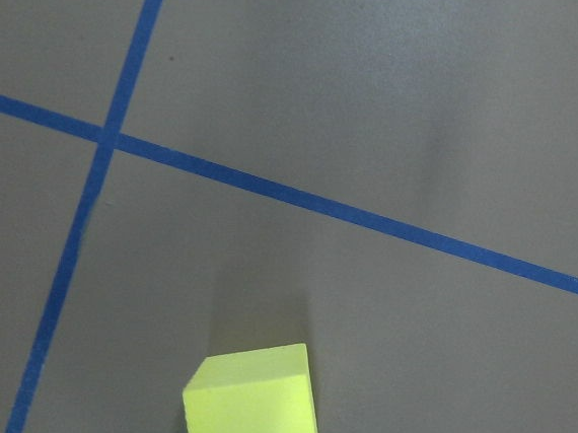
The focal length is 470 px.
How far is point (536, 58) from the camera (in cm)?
29.5
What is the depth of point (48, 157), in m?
0.278
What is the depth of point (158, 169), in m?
0.283
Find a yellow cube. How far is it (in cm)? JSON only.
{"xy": [248, 400], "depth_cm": 23.0}
